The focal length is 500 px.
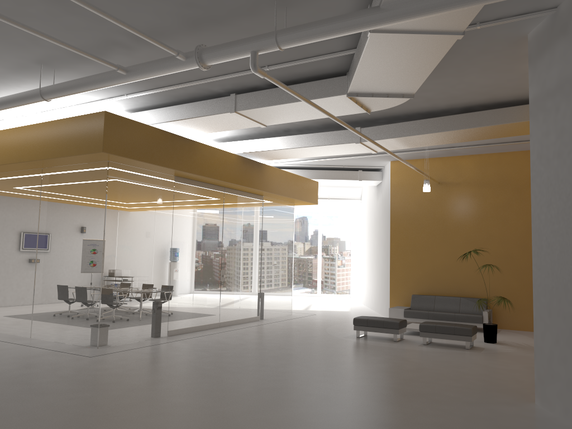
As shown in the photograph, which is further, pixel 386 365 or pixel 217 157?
pixel 217 157

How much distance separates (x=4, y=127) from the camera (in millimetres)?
11463

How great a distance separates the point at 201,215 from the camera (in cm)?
1103

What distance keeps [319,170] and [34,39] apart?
9.82 m

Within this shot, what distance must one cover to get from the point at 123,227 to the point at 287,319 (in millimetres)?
5795

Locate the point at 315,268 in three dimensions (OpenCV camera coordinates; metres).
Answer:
(1.30, 2.42, 22.02)

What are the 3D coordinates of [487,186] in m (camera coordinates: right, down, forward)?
(5.25, -0.73, 12.89)

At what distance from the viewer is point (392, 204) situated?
1412 centimetres

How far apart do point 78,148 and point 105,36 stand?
2.52 meters

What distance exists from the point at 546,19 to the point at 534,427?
452 cm

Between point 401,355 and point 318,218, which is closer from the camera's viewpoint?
point 401,355

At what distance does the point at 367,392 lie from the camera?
6100 millimetres

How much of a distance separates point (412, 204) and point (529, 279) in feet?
11.5

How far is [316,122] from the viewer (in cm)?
1044

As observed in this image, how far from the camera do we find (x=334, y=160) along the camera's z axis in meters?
14.3

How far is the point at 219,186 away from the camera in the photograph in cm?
1162

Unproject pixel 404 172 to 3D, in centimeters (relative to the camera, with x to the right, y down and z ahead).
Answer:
(335, -118, 1404)

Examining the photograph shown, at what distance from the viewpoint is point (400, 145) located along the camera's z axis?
405 inches

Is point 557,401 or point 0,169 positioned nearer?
point 557,401

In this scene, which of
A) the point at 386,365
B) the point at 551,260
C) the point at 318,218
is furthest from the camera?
the point at 318,218

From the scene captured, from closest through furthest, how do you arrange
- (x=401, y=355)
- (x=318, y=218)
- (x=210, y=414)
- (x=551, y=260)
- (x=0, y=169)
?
1. (x=210, y=414)
2. (x=551, y=260)
3. (x=401, y=355)
4. (x=0, y=169)
5. (x=318, y=218)

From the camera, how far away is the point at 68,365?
7195 millimetres

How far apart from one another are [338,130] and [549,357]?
6112 mm
